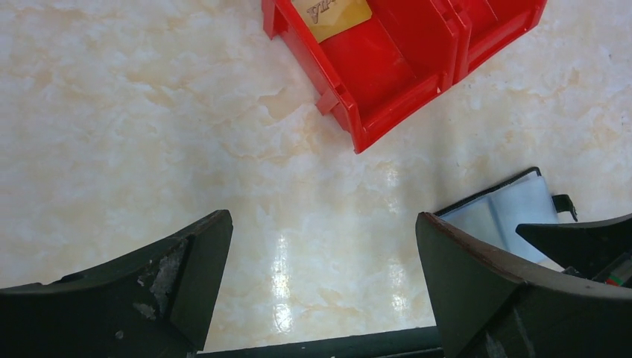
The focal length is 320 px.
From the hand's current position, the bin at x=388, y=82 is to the right.
